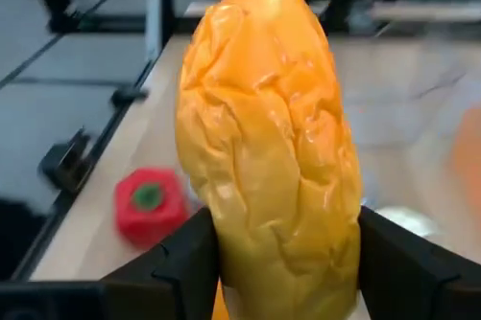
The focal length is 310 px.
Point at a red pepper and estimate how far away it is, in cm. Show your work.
Location: (150, 200)
Opposite edges: (117, 227), (178, 183)
Size in pixels = √((178 − 117)² + (227 − 183)²) = 75 px
Real size ≈ 6.5 cm
Depth = focal length × real size ÷ size in pixels = 310 × 6.5 ÷ 75 = 26.9 cm
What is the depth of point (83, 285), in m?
0.035
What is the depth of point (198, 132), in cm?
8.7
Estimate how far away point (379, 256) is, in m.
0.080
